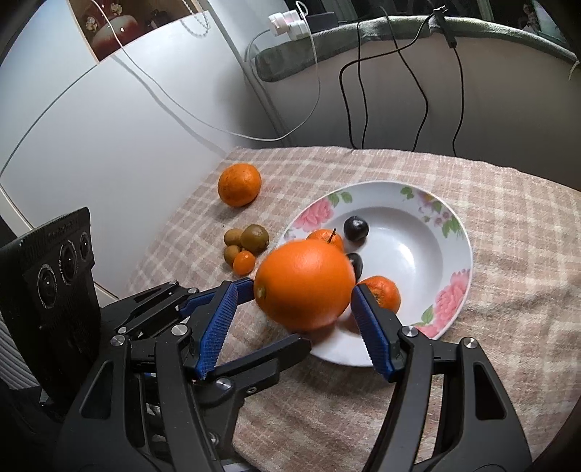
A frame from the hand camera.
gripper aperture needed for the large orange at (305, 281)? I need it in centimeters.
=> The large orange at (305, 281): about 6.2 cm.
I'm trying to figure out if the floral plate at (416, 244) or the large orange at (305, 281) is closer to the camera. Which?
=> Pretty sure it's the large orange.
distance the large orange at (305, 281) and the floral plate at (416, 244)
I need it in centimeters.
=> ~12.1 cm
